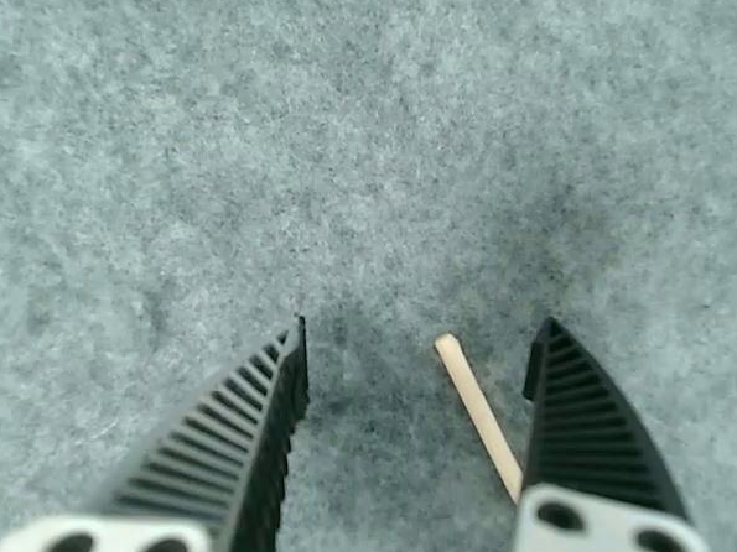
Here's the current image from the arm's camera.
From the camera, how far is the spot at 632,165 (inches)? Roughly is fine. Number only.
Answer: 6
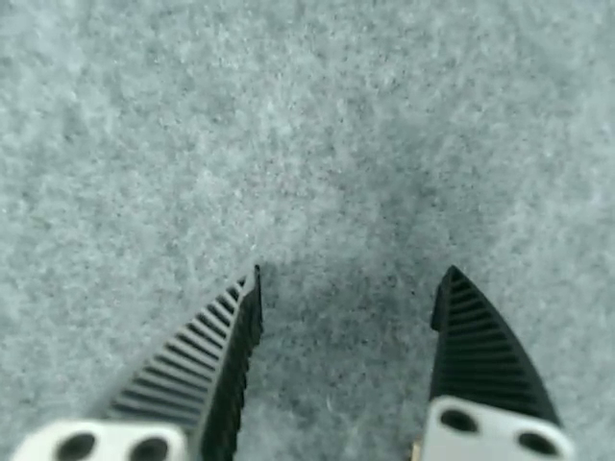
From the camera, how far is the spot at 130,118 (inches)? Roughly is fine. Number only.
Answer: 4
